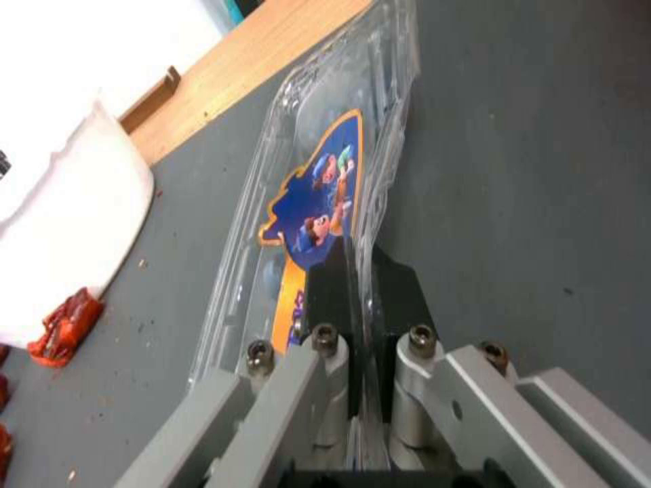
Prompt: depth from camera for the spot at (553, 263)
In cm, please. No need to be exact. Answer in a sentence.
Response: The z-distance from the camera to the spot at (553, 263) is 12 centimetres.

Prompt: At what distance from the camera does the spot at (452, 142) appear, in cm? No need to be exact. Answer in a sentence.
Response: Relative to the camera, the spot at (452, 142) sits at a depth of 17 centimetres.

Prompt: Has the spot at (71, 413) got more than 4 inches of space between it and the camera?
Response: Yes.

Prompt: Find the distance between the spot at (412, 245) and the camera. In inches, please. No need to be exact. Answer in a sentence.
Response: Looking through the camera, the spot at (412, 245) is about 6 inches away.

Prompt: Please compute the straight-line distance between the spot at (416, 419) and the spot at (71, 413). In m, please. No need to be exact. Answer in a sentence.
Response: From the spot at (416, 419) to the spot at (71, 413) it is 0.28 metres.

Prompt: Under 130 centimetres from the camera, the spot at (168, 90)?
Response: Yes.

